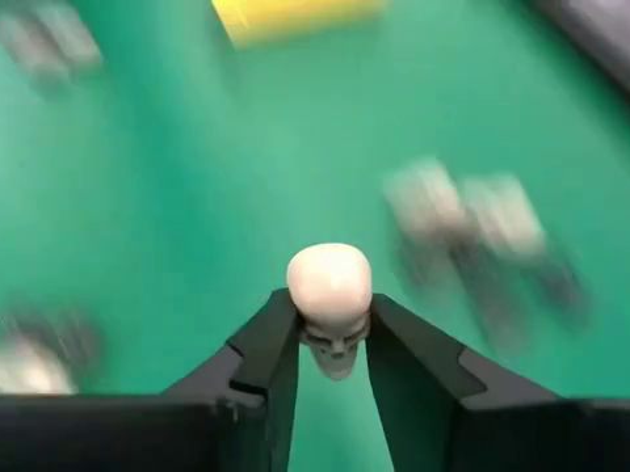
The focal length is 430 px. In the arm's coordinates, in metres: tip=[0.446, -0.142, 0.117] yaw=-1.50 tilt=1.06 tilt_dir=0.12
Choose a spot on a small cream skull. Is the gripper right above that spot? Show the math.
Small cream skull: at (330, 295)
Going straight down, the gripper lands at: (336, 310)
Gap right in the picture ≈ -0.001 m
Gap up in the picture ≈ -0.007 m, after correcting for the viewing angle (in raw pixels, the point is above the landing spot)
Picture right, in the arm's axes = (cos(yaw), sin(yaw)) = (cos(-1.50), sin(-1.50)) = (0.071, -0.997)
Picture up, in the arm's axes = (-sin(yaw), cos(yaw)) = (0.997, 0.071)
Move = gap right * picture right + gap up * picture up = -0.001 * (0.071, -0.997) + (-0.007) * (0.997, 0.071) = (-0.007, 0.001) m
New position = tip + move = (0.446, -0.142) + (-0.007, 0.001) = (0.439, -0.141) m
Length of the move = sqrt((-0.007)^2 + 0.001^2) = 0.007 m
Lined up (within 0.02 m)? 0.007 < 0.02, so yes
